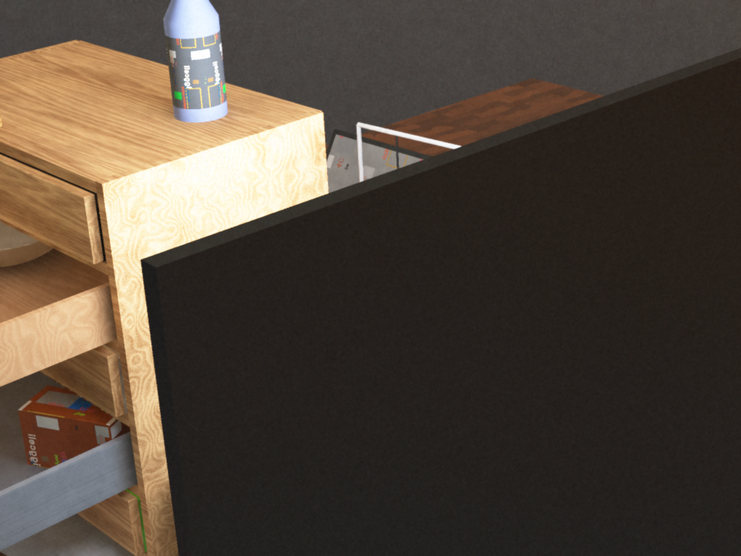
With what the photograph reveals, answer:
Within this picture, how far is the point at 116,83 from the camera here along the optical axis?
5.526 ft

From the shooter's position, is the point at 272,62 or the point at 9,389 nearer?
the point at 9,389

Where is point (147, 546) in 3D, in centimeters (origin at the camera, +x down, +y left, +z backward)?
(30.3, 25.1, -155.2)

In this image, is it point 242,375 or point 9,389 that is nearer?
point 242,375

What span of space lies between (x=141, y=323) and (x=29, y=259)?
0.822 ft

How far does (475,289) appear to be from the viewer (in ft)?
3.789

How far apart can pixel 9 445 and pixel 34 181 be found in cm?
34.8

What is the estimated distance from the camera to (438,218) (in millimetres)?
1101

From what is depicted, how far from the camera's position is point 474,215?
1128mm

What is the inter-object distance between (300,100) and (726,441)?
3007mm

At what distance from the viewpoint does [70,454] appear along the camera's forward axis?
153.8 cm

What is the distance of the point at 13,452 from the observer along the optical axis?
159.8 cm

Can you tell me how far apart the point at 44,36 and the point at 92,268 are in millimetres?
2780

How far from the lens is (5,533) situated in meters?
1.424

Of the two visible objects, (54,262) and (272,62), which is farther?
(272,62)

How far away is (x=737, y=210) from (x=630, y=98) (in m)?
0.237

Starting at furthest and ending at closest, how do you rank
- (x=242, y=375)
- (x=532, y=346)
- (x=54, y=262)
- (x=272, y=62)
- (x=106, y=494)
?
(x=272, y=62), (x=54, y=262), (x=106, y=494), (x=532, y=346), (x=242, y=375)

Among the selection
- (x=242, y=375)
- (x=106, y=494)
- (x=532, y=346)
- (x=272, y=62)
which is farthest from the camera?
(x=272, y=62)

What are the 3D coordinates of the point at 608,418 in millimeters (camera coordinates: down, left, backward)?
(136, -231, -1342)

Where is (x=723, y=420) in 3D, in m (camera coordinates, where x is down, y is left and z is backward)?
(0.154, -0.381, -1.490)

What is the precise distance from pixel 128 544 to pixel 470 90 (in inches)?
119.00

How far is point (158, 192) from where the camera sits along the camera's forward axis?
1412mm

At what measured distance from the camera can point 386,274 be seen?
1.080m
